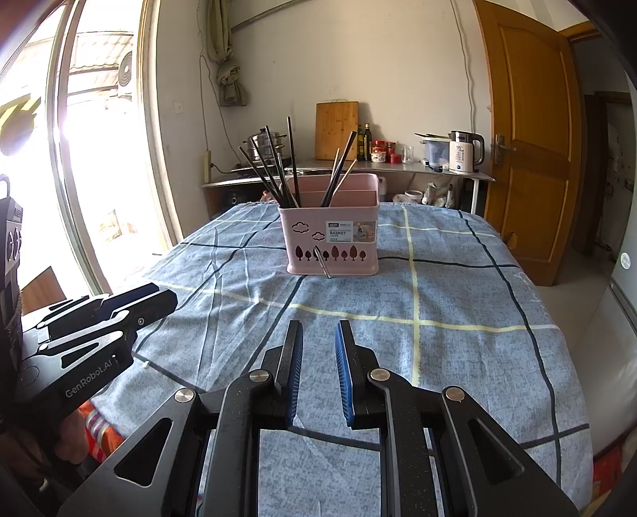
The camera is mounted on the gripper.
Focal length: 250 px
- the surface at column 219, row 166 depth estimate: 5.4 feet
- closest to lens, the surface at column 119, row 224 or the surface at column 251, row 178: The surface at column 251, row 178
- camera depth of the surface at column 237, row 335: 0.9 feet
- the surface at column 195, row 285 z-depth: 1.3 feet
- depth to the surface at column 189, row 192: 4.7 feet
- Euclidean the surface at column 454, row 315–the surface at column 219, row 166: 6.0 feet
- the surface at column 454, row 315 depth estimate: 0.9 feet
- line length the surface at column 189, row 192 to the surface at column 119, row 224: 9.7 feet
